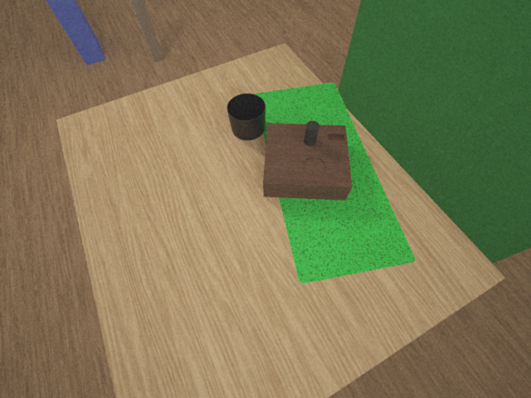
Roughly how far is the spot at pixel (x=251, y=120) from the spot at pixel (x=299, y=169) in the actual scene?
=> 0.17m
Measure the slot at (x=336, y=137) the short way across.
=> 0.02m
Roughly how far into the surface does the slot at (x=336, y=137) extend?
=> 0.01m
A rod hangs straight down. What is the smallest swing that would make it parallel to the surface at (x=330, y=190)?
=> 1 deg
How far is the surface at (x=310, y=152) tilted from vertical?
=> 90 deg
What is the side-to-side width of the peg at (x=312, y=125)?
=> 0.03m
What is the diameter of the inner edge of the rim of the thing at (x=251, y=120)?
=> 0.09m
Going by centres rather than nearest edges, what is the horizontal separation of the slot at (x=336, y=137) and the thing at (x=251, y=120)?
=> 0.23m
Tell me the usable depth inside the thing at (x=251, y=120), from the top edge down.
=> 0.07m
